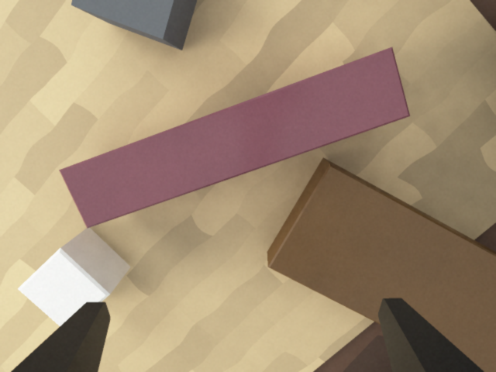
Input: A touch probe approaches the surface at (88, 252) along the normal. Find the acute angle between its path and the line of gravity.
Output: 90°
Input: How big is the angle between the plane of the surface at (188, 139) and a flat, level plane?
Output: 0°
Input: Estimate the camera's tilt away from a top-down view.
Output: 14°
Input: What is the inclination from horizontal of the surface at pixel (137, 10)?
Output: 0°
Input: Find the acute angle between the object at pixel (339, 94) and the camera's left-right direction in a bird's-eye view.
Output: 20°
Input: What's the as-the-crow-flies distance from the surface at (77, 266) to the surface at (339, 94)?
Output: 13.9 cm
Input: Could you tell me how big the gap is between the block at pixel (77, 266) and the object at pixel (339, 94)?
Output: 2.0 cm
